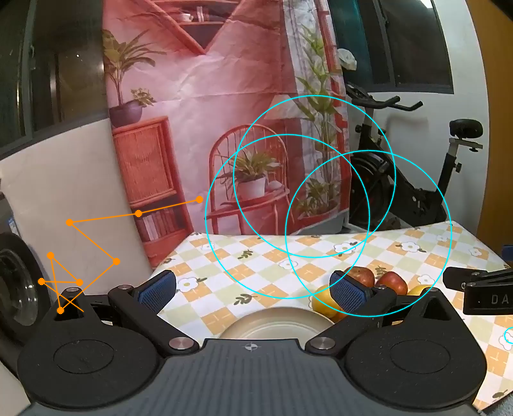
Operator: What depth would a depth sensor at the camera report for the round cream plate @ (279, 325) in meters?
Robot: roughly 0.370 m
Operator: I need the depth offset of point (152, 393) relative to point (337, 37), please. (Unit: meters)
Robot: roughly -1.568 m
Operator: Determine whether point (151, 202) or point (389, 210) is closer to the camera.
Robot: point (151, 202)
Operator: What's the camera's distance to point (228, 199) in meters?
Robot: roughly 1.031 m
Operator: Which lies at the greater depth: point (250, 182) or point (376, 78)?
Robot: point (376, 78)
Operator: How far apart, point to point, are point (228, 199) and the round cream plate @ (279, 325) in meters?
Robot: roughly 0.724 m
